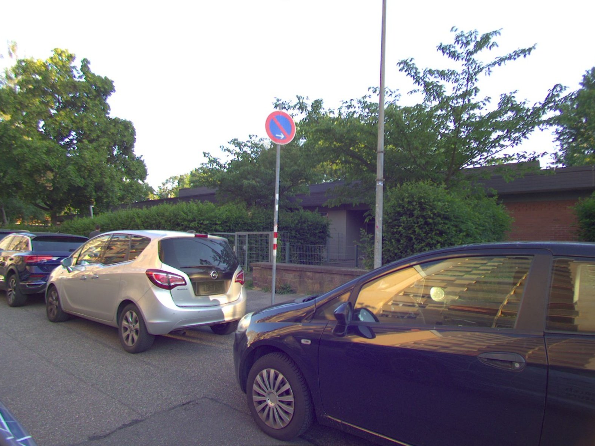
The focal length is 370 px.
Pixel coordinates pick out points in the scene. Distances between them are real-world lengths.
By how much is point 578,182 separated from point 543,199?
1602 mm

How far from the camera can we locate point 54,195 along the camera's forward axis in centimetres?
2117

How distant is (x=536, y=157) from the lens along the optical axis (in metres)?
10.4

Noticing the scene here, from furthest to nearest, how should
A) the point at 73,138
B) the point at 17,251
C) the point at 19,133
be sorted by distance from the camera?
the point at 73,138 → the point at 19,133 → the point at 17,251

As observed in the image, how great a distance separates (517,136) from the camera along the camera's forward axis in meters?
9.78

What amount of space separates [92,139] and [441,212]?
2148 cm

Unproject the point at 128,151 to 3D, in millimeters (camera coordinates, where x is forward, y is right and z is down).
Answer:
(24876, -11502, -4759)

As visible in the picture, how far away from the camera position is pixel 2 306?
7.70m

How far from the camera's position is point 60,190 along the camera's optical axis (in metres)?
20.9

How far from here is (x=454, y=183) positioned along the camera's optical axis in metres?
11.1

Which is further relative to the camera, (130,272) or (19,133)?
(19,133)

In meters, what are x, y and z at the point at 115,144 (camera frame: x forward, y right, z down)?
(23.09, -11.51, -4.79)

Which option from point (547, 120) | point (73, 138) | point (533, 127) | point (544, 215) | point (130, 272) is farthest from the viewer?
point (73, 138)

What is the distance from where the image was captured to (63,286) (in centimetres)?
598

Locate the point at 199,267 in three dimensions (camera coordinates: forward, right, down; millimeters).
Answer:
(4858, -1292, 568)

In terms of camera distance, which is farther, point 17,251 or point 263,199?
point 263,199

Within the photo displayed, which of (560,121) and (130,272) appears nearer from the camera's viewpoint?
(130,272)

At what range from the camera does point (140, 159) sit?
28372 mm

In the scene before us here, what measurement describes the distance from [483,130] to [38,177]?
21678 millimetres

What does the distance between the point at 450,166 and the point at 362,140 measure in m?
2.54

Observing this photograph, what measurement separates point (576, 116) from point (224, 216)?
401 inches

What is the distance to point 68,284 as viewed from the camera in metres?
5.85

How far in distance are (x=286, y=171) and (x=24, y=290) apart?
35.5 feet
